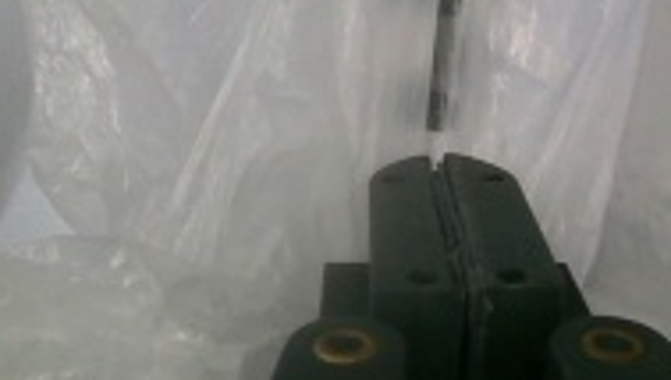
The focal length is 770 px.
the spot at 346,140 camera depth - 4 in
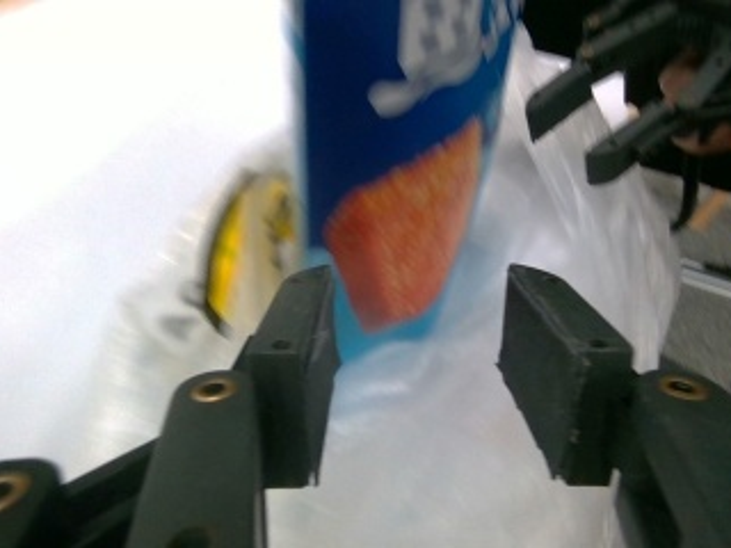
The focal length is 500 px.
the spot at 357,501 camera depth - 7 in
